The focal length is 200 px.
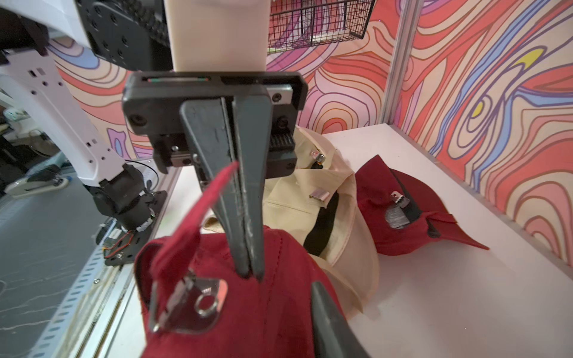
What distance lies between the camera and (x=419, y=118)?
0.602m

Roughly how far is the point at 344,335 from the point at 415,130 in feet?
2.349

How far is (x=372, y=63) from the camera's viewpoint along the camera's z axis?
62.6 cm

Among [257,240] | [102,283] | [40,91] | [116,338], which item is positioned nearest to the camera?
[257,240]

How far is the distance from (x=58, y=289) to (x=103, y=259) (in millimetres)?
77

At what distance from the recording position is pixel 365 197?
0.404 metres

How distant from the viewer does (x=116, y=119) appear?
2.091 ft

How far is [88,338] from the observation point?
0.317m

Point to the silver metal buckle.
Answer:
(198, 303)

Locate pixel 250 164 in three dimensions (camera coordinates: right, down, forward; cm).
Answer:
(-1.3, -0.6, 9.8)

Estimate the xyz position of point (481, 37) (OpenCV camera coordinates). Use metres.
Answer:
(0.423, -0.272, 0.413)

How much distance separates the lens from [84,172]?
0.362 metres

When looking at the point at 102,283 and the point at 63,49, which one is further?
the point at 63,49

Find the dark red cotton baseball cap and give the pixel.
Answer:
(279, 309)

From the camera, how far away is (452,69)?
0.482 metres

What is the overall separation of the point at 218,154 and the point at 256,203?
0.028 metres

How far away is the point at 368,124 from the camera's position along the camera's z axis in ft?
2.448

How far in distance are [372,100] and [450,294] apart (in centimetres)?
57.4
